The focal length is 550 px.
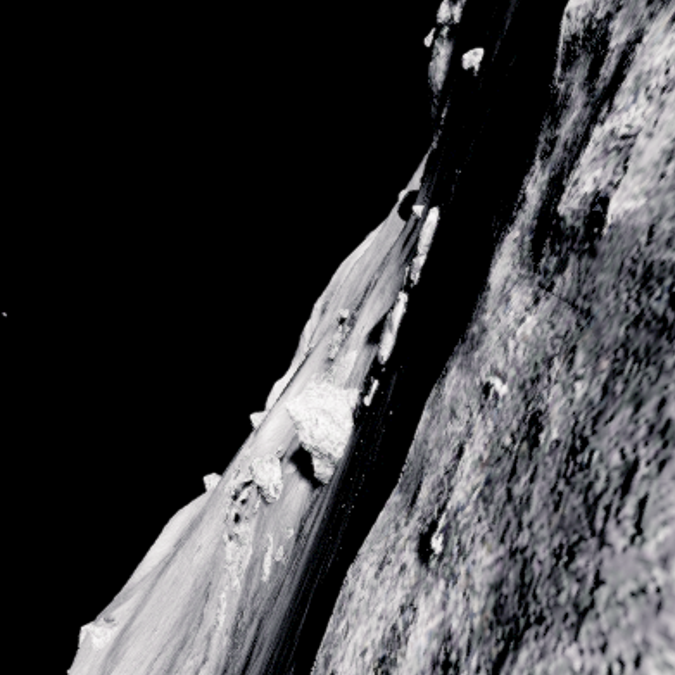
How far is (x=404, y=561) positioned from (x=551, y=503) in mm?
988

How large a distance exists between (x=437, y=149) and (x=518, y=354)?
32.9 metres

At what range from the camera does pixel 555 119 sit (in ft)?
10.3

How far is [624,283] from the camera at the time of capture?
1.85 meters

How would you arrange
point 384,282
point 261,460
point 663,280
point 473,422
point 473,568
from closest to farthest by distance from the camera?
point 663,280
point 473,568
point 473,422
point 261,460
point 384,282

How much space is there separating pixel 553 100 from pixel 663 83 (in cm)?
127

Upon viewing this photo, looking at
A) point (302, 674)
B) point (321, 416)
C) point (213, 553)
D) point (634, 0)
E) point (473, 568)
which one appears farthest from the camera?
point (213, 553)

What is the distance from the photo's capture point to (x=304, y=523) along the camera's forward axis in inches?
870

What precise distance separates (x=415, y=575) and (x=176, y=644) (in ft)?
141

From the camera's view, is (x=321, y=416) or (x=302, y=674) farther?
(x=321, y=416)

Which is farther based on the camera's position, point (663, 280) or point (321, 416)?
point (321, 416)

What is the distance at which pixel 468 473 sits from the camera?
7.53ft

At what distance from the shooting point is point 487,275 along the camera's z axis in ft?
10.5

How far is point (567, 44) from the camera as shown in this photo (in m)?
3.29

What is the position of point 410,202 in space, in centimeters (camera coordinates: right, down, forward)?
(713, -1345, 5750)

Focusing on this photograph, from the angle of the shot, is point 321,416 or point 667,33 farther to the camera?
point 321,416

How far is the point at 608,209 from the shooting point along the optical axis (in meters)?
2.10

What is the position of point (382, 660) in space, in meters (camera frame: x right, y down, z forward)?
(0.18, 1.32, 2.22)

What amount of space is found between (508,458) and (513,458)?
0.13 ft

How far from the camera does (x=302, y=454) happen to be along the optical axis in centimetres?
2657

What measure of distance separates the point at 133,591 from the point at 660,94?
82707 mm

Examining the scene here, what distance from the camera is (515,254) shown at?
2.87m

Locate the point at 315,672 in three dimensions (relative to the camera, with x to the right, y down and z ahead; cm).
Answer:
(-13, 184, 293)
